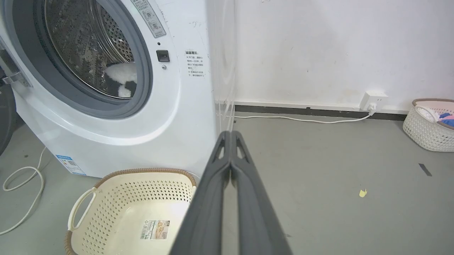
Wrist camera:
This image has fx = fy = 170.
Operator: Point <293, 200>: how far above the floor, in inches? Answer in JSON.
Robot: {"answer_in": 0.0}
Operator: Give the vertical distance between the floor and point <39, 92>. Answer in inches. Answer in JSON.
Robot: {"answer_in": 15.1}
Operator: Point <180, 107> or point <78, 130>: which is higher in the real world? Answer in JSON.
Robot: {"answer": "point <180, 107>"}
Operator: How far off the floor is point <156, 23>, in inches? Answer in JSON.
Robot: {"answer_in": 21.2}
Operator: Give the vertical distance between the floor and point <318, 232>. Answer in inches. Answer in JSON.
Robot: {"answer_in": 0.0}
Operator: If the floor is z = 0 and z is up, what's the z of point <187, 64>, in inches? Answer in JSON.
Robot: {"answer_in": 18.7}
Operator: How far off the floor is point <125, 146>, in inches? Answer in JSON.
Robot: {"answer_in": 9.3}
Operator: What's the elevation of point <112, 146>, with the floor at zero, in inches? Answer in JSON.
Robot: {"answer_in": 9.1}
